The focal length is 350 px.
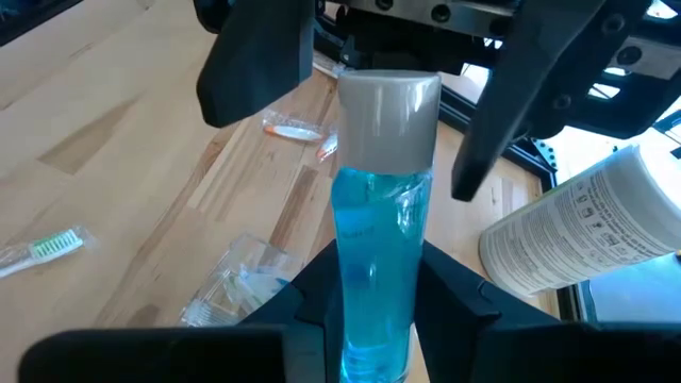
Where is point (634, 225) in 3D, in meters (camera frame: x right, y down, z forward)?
(0.265, 0.032, 0.313)

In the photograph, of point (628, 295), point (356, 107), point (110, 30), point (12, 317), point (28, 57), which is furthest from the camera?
point (628, 295)

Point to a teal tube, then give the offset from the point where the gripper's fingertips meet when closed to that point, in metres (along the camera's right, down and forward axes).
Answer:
(374, 245), offset (-0.004, -0.006, -0.029)

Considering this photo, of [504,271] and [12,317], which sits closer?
[12,317]

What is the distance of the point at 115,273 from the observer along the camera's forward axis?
0.279 metres

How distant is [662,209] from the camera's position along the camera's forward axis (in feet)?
0.971

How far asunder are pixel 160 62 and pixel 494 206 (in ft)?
1.638

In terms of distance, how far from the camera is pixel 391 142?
0.073 metres

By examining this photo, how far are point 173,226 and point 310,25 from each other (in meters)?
0.263

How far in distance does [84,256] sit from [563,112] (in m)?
0.338

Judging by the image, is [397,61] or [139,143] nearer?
[397,61]

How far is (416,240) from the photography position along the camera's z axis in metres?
0.084

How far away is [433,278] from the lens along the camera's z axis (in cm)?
7.7

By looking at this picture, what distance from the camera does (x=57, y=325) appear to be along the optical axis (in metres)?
0.248

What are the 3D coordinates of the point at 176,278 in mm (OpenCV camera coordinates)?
(-149, 76, 297)

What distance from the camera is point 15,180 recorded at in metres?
0.281

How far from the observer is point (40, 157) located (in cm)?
29.8

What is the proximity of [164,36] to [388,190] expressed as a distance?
0.461 meters
